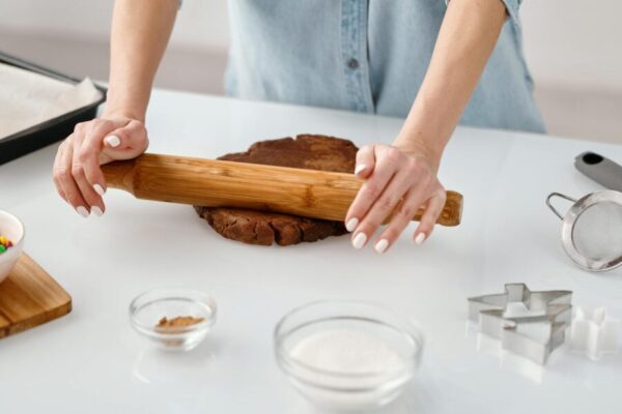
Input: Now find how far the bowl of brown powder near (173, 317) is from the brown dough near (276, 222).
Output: About 0.6 ft
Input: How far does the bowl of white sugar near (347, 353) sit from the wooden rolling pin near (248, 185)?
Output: About 1.0 ft
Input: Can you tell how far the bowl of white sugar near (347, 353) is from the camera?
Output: About 4.0 ft
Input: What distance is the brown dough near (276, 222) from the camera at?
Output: About 4.8 ft
